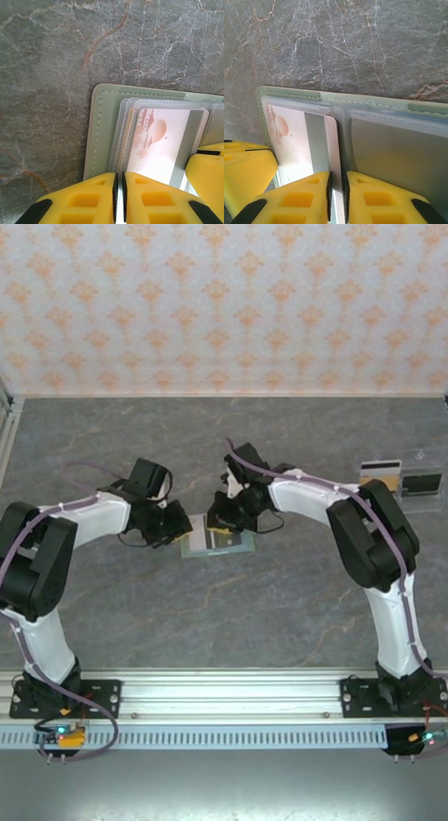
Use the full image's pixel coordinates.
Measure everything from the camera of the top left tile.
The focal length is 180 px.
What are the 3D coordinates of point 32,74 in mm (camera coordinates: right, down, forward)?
(-29, -14, 68)

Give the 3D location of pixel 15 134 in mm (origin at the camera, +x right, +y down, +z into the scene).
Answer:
(-37, 9, 72)

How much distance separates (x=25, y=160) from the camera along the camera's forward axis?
77mm

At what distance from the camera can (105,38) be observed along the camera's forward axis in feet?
0.252

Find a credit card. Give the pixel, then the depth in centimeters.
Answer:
(161, 140), 10.2 centimeters

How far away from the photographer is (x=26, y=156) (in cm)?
7.6

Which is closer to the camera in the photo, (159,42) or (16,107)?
(16,107)

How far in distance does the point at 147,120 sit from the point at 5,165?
66mm

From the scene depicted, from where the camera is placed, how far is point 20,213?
83mm

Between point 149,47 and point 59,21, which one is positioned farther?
point 149,47

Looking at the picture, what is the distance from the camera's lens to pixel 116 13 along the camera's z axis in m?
0.076

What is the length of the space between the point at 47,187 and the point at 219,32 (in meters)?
0.130

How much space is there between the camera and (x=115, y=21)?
77 millimetres

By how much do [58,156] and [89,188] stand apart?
21 millimetres

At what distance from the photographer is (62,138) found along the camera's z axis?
8.2cm

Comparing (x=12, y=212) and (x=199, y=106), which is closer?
(x=12, y=212)

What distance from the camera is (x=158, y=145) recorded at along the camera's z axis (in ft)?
0.334

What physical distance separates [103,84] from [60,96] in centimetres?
1.9
